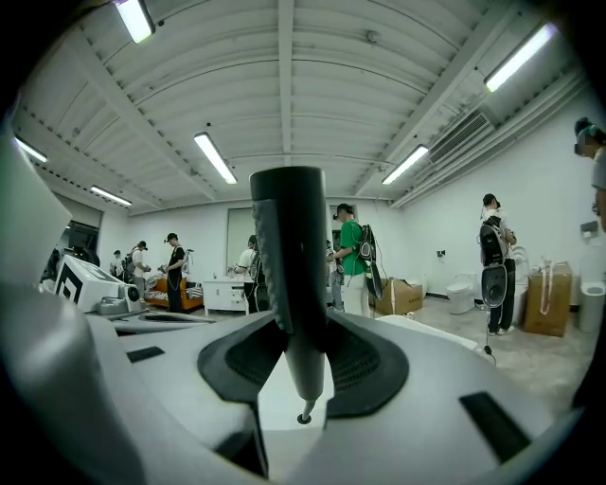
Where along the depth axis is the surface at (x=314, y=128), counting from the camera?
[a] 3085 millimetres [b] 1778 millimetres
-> b
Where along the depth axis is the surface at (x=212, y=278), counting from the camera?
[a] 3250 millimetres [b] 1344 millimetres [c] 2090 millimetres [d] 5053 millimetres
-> a
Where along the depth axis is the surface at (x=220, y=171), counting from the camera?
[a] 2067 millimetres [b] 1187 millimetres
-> a
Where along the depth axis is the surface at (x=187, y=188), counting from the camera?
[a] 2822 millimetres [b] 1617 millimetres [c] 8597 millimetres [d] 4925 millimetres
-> a
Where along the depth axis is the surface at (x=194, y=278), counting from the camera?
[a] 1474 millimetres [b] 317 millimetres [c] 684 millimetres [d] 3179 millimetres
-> d
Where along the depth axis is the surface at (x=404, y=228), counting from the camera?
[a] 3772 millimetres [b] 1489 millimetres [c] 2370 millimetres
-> a
